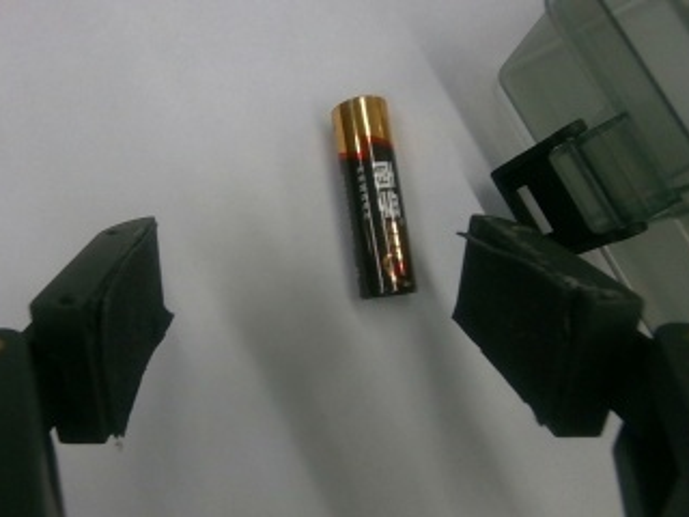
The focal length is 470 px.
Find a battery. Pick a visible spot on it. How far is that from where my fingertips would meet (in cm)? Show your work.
Where the fingertips would meet: pixel (313, 294), depth ≈ 11.2 cm
Battery: pixel (375, 194), depth ≈ 11.2 cm
Forward = object depth − fingertip depth = 11.2 − 11.2 = 0.0 cm
Right of the fingertips ≈ 1.5 cm
Down from the fingertips ≈ -2.4 cm
Total distance = √(forward² + right² + down²) = √(0.0² + 1.5² + (-2.4)²) = 2.8 cm
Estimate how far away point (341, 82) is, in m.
0.128
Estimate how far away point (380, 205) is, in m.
0.112
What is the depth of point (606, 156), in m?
0.094
